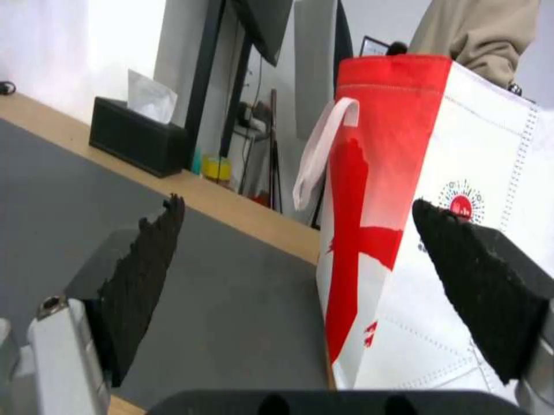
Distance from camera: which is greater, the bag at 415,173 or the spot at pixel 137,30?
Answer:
The spot at pixel 137,30.
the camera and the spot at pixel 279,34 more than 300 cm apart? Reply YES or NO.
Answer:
NO.
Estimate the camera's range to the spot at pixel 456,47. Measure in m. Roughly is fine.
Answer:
0.81 m.
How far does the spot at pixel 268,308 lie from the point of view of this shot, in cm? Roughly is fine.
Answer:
44 cm.
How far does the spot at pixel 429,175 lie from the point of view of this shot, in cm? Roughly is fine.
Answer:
27 cm.
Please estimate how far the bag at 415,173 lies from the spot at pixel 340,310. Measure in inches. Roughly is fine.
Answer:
6 in.
